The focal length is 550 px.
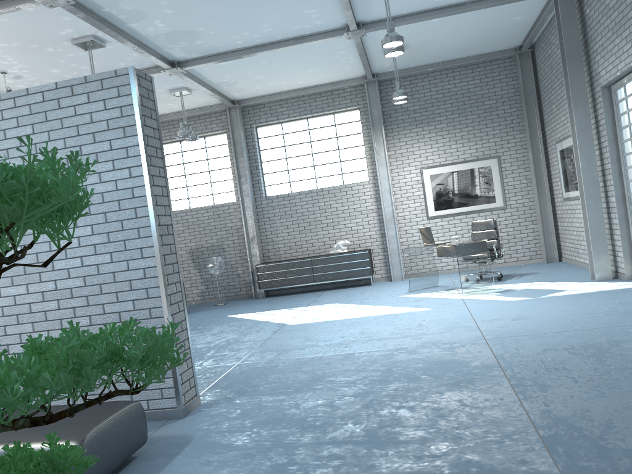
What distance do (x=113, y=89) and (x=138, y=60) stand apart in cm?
456

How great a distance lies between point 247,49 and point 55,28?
103 inches

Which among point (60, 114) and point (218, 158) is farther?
point (218, 158)

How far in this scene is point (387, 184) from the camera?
1056 centimetres

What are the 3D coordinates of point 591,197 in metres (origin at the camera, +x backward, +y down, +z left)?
(-7.21, -0.52, -3.63)

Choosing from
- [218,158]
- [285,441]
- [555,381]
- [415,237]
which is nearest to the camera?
[285,441]

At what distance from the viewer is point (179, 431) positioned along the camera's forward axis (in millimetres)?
3598

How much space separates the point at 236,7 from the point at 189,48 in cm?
141

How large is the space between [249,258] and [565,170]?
19.7 feet

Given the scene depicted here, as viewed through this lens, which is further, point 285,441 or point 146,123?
point 146,123

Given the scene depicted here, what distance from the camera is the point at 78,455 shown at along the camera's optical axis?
66 cm

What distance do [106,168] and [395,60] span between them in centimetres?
639

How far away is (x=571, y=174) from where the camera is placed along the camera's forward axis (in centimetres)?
870

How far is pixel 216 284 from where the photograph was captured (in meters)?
11.5

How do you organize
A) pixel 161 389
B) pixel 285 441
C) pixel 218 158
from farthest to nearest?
pixel 218 158
pixel 161 389
pixel 285 441

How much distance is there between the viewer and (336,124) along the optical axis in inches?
437

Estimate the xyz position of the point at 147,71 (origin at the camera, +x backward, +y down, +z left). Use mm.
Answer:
(-8381, -2528, 2575)

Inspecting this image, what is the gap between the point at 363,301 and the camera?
843 centimetres

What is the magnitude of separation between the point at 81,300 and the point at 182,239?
303 inches

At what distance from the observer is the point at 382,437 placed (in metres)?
3.02

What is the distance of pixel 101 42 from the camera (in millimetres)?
7049

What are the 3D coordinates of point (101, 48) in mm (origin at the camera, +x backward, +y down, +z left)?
(-7335, -2527, 2874)

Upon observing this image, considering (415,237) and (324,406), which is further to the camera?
(415,237)
